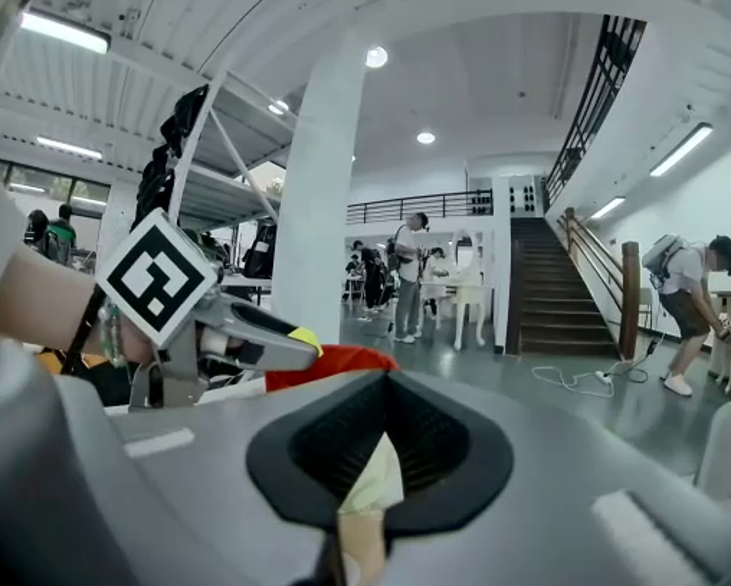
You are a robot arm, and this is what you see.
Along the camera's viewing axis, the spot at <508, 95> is 133in out.
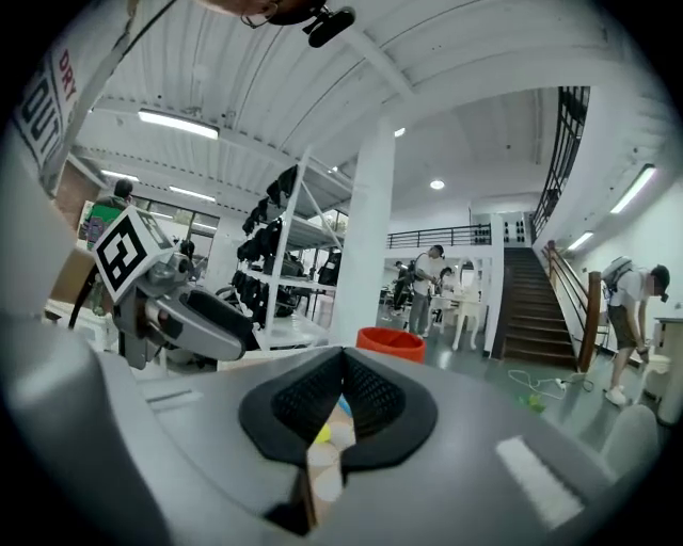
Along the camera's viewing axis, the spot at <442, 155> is 172in out.
